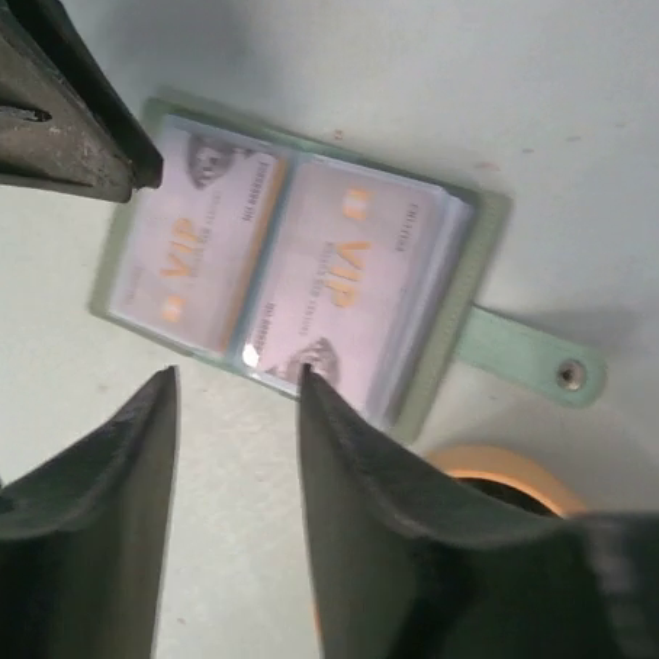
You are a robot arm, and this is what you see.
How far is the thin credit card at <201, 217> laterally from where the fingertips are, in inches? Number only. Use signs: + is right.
-0.6
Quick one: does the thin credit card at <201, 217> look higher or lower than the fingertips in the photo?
higher
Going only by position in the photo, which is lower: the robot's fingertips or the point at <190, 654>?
the point at <190, 654>
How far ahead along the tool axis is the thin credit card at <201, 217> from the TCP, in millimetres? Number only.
118
